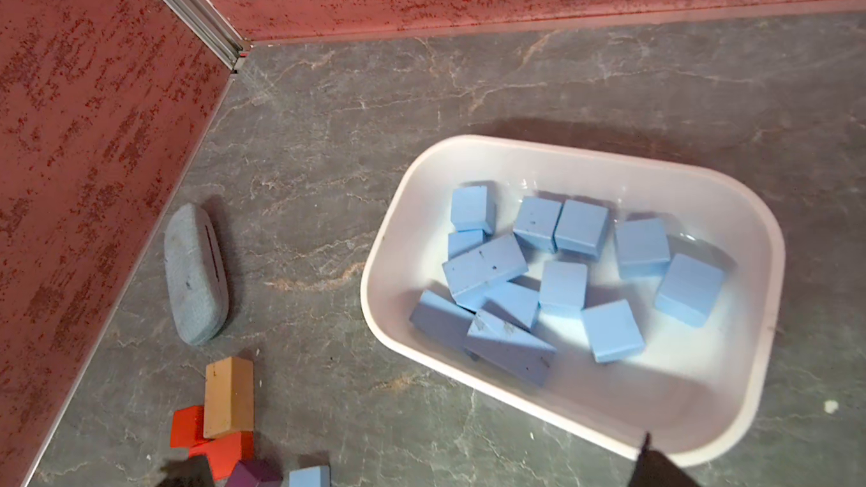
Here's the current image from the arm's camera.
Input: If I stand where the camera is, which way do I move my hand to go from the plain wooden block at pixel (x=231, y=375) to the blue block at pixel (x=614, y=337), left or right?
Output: right
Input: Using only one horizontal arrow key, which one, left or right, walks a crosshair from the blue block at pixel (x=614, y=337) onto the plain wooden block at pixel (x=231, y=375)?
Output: left
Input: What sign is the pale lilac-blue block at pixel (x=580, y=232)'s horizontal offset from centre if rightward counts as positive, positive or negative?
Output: positive
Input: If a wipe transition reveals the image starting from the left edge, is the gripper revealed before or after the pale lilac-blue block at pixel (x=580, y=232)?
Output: before
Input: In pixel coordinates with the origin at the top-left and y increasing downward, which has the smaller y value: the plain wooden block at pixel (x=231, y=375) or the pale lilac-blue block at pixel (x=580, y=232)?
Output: the pale lilac-blue block
